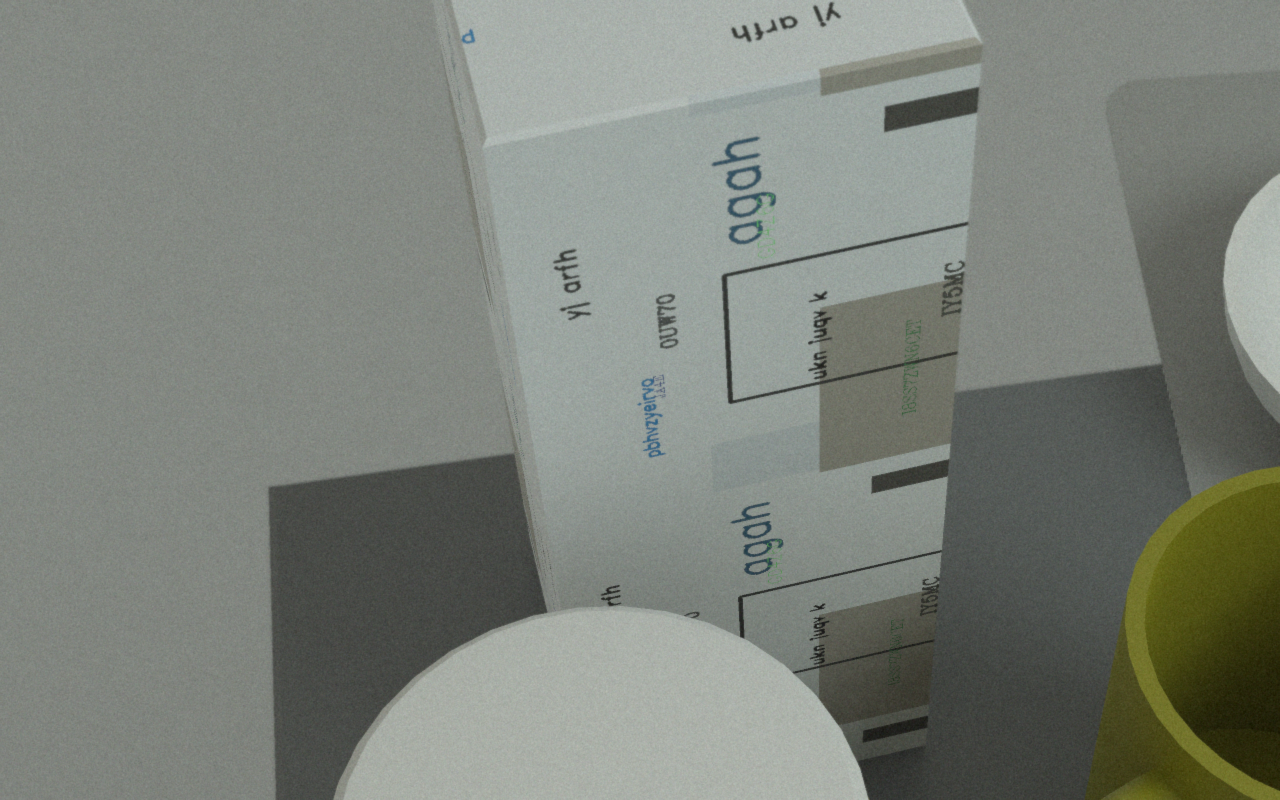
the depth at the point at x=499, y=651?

approximately 321 mm

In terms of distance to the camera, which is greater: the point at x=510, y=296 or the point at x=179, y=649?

the point at x=179, y=649

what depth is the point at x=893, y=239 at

approximately 306 mm

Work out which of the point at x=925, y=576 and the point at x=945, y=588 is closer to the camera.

the point at x=925, y=576

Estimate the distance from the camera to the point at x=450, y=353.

approximately 1712 mm

